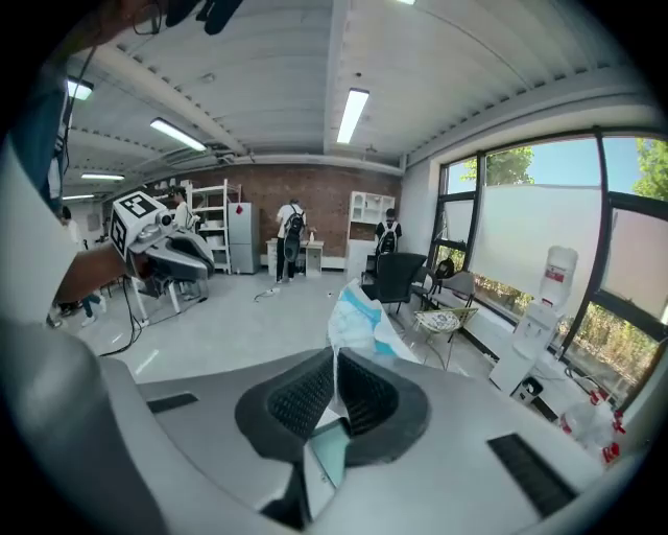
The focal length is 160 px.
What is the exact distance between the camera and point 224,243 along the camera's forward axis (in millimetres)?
3552

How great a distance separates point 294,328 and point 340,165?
389.7cm

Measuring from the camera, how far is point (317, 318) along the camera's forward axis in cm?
226.9

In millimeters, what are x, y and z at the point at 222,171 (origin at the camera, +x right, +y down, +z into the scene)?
(-3233, -2736, 3506)

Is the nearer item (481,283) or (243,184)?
(481,283)

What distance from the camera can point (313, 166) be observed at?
3.785 metres

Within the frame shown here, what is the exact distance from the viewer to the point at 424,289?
246.4cm

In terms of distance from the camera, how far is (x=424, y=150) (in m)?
2.778

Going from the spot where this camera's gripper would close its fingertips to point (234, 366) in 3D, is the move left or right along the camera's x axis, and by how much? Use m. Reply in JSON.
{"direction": "left", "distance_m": 1.017}

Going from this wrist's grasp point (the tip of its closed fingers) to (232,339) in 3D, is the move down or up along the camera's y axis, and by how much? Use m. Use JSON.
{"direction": "down", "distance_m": 0.813}

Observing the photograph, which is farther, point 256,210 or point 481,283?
point 256,210

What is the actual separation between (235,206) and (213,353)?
3.210 meters

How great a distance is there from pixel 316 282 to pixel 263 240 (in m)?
2.041

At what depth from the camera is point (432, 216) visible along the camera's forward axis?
124.77 inches

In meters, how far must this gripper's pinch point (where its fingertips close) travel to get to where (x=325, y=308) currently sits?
2.517

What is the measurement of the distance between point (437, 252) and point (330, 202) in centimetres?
299.9

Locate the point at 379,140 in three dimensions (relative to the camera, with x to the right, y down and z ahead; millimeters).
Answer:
(977, -2891, 2942)

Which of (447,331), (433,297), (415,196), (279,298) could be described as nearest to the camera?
(447,331)

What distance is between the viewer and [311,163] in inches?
147.59

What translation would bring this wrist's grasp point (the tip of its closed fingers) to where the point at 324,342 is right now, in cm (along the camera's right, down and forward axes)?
(-14.0, 84.0, 168.0)

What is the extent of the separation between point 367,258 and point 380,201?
1579 millimetres

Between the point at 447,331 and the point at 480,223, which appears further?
the point at 480,223

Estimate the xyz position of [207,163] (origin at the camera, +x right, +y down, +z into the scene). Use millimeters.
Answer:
(-3597, -2909, 3171)

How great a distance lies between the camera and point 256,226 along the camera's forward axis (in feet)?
12.265

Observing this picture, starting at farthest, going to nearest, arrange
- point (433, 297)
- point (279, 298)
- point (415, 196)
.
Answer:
point (415, 196) → point (279, 298) → point (433, 297)

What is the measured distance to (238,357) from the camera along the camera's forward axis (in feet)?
4.518

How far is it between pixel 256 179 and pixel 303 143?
1.575 metres
